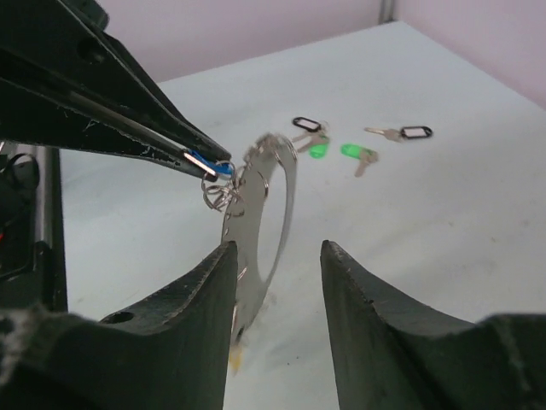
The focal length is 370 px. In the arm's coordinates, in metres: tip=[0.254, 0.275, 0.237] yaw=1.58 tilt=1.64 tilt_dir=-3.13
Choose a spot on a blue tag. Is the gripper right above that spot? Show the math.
Blue tag: at (214, 166)
Where the gripper would land: (291, 406)
Error right in the picture ≈ -0.029 m
Error up in the picture ≈ 0.034 m
Picture right, in the arm's axes = (cos(yaw), sin(yaw)) = (cos(1.58), sin(1.58)) = (-0.009, 1.000)
Picture up, in the arm's axes = (-sin(yaw), cos(yaw)) = (-1.000, -0.009)
Move = error right × picture right + error up × picture up = -0.029 × (-0.009, 1.000) + 0.034 × (-1.000, -0.009) = (-0.034, -0.029) m
Target = tip + move = (0.254, 0.275) + (-0.034, -0.029) = (0.220, 0.246) m
Distance to move = √((-0.034)² + (-0.029)²) = 0.045 m
Lined up (within 0.02 m)? 0.045 ≥ 0.02, so no
